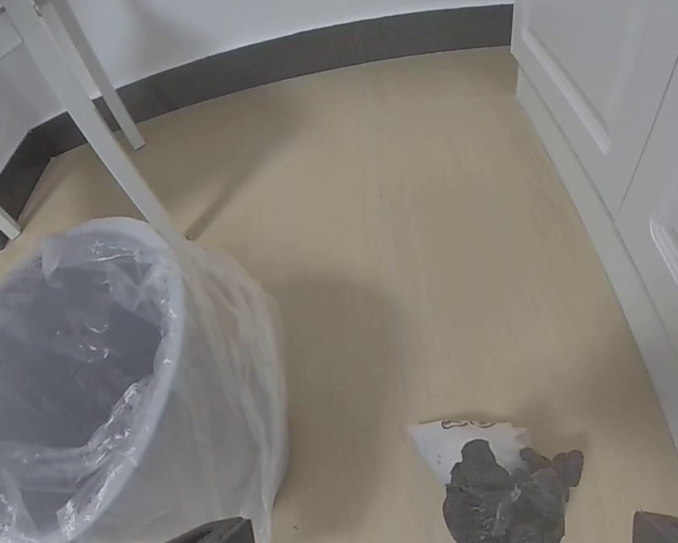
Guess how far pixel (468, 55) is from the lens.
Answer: Roughly 79.2 centimetres.
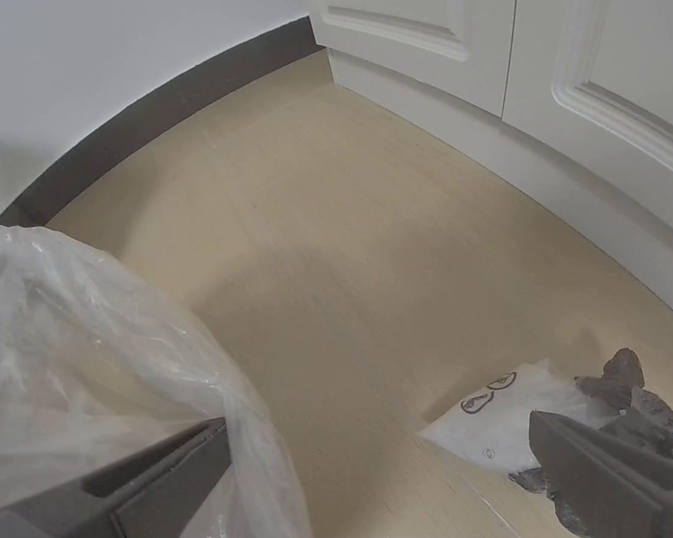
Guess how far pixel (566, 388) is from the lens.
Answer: Roughly 16.1 centimetres.
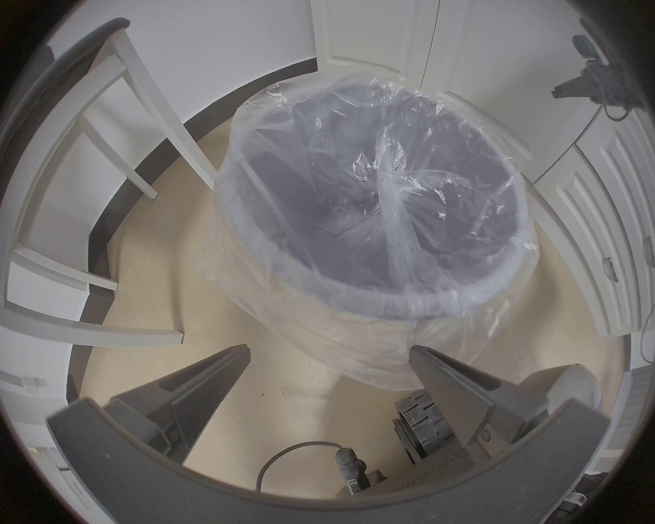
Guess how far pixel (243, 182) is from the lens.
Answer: Roughly 9.9 centimetres.
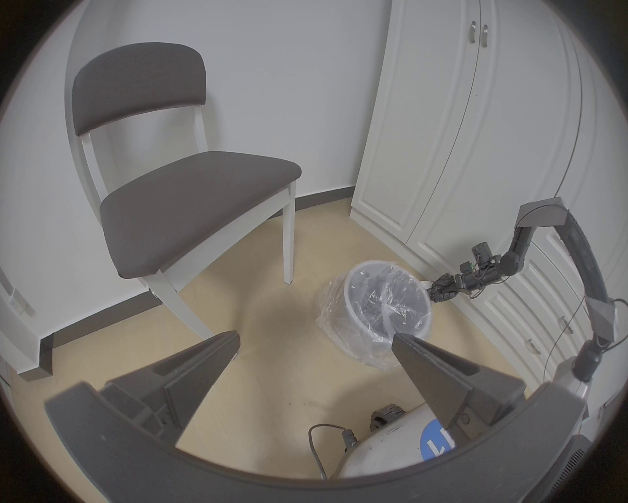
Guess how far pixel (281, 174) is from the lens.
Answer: Roughly 31.4 centimetres.
